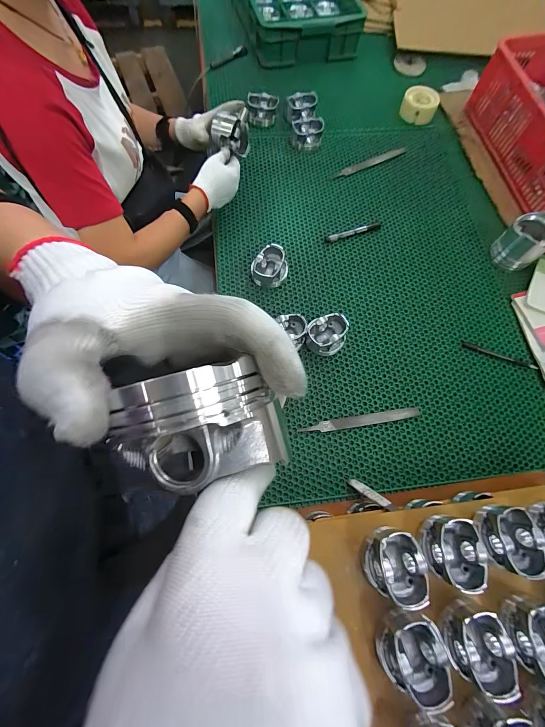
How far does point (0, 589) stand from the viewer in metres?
0.130

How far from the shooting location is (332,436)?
1.919 ft

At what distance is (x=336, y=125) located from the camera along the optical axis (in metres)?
0.849

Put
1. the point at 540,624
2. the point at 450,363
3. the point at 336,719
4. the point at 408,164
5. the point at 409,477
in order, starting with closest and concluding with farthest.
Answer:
1. the point at 336,719
2. the point at 540,624
3. the point at 409,477
4. the point at 450,363
5. the point at 408,164

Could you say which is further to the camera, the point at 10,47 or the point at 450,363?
the point at 450,363

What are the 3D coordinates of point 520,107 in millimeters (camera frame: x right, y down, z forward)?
(593, -612, 742)

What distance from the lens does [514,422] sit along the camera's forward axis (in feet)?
1.972

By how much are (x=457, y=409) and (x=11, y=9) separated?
36.68 inches

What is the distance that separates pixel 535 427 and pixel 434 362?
0.716 ft

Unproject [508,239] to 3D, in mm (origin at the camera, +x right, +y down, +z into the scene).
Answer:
(513, -270, 675)

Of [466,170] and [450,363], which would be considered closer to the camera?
[450,363]

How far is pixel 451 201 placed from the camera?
0.783m

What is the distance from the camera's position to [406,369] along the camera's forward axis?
0.635 m

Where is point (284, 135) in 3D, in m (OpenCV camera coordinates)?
(0.034, -0.617, 0.839)

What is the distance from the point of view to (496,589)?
42.5 centimetres

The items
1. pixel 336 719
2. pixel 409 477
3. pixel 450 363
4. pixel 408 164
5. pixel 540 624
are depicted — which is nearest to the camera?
pixel 336 719

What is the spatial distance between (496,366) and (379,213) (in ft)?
1.458

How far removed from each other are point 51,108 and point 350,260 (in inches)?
22.96

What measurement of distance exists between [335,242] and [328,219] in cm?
7.8

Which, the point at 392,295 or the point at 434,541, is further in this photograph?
the point at 392,295

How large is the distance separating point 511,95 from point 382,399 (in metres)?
0.834

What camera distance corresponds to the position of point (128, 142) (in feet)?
1.943

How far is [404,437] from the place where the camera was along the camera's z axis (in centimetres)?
58.9
